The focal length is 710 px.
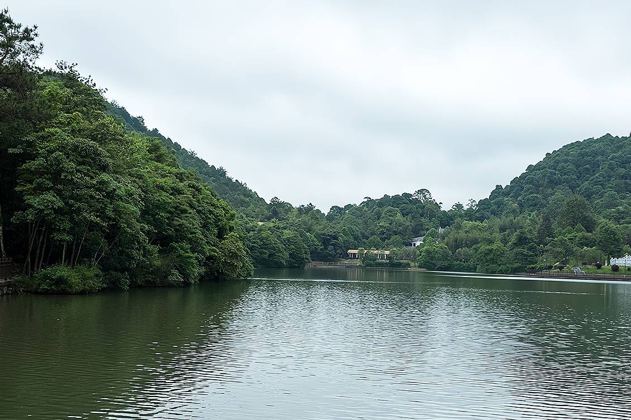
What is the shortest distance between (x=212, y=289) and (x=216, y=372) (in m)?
38.5

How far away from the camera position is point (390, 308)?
134ft

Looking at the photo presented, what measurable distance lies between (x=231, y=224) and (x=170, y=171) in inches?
621

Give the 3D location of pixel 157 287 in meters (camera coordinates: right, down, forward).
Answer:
(-11.85, 5.94, 55.24)

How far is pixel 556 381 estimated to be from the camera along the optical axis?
1677 centimetres

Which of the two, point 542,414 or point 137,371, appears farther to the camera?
point 137,371

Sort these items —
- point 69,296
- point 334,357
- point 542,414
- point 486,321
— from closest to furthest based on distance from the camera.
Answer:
point 542,414
point 334,357
point 486,321
point 69,296

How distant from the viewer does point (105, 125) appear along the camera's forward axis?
46010mm

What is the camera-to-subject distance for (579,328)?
30253 millimetres

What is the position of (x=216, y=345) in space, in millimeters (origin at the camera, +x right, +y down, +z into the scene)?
(-3021, 4236, 22273)

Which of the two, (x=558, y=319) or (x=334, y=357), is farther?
(x=558, y=319)

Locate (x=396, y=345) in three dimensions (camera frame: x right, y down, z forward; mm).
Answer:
(2697, 4539, 23343)

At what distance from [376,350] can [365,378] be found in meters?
5.36

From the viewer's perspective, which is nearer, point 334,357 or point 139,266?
point 334,357

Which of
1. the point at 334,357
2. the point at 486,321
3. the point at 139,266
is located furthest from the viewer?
the point at 139,266

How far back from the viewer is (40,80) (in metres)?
48.1

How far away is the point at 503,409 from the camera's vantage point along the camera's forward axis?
44.0 feet

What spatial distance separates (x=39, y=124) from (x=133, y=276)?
14560mm

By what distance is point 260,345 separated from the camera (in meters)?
22.6

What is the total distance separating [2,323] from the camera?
2587 cm

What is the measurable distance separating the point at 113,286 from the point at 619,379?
41.1 m

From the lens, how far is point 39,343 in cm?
2106

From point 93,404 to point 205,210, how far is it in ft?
174
